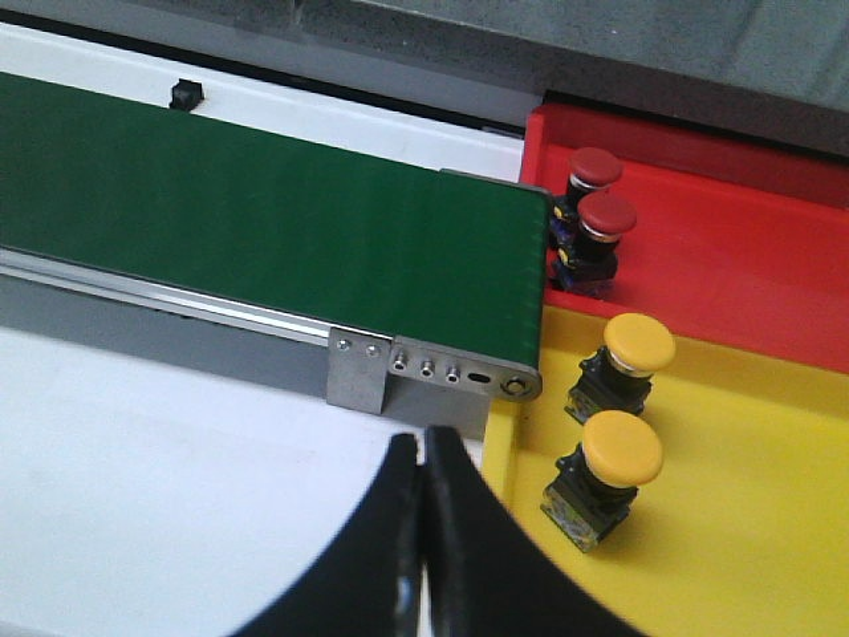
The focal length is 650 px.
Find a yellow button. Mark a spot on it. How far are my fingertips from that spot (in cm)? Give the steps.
Where the fingertips would meet: at (437, 482), depth ≈ 11.7 cm
Yellow button: at (624, 451), depth ≈ 29.7 cm
Forward = object depth - fingertip depth = 29.7 - 11.7 = 18.0 cm
Right of the fingertips ≈ 8.9 cm
Down from the fingertips ≈ 3.5 cm
Total distance = sqrt(forward^2 + right^2 + down^2) = sqrt(18.0^2 + 8.9^2 + 3.5^2) = 20.4 cm
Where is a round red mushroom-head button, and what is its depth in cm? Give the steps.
Position in the image: (593, 166)
Edges: (571, 154), (619, 178)
Apparent size = sqrt((619 - 571)^2 + (178 - 154)^2) = 54 px
Actual size ≈ 3.7 cm
Depth = focal length * actual size / apparent size = 650 * 3.7 / 54 = 44.5 cm
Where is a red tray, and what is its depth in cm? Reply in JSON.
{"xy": [735, 252], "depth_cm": 52.7}
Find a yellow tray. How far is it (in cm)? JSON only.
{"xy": [732, 544], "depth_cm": 35.5}
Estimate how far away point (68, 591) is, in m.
0.302
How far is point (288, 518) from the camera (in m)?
0.337
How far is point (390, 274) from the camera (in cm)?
36.7
